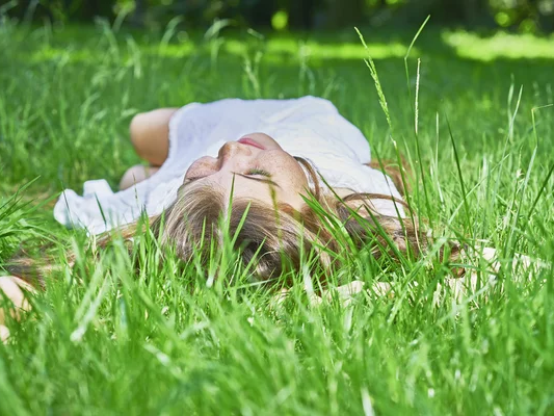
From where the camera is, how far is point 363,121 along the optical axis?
4185 millimetres

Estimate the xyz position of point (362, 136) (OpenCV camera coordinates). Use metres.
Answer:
(0.34, -0.29, 3.25)

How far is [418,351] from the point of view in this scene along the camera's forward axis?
1335mm

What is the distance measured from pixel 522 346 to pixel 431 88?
4.33 m

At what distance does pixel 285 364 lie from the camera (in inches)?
45.3

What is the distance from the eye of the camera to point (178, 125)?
338 cm

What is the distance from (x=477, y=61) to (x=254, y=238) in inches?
259

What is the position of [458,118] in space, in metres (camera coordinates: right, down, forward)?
(0.92, -0.46, 4.08)

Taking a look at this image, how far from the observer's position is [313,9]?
52.8ft

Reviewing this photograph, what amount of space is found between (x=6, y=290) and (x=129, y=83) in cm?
292

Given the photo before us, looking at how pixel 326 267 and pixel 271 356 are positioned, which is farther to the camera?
pixel 326 267

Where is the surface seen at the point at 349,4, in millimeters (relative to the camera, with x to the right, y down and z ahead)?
(1314, -3669, 14524)

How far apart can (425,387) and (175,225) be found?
3.34 feet

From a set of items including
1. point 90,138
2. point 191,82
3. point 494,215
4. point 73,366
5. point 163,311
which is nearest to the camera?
point 73,366

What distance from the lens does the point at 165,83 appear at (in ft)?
13.8

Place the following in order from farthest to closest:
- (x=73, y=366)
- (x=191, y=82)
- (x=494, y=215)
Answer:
(x=191, y=82) > (x=494, y=215) > (x=73, y=366)

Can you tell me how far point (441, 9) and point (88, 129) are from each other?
12.9 metres

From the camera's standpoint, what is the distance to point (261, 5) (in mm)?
14478

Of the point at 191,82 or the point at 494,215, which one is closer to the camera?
the point at 494,215

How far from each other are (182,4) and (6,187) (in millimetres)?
9832

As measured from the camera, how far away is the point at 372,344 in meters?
1.31

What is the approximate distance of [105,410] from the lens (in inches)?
43.1

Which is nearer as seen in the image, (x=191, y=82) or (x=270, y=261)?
(x=270, y=261)
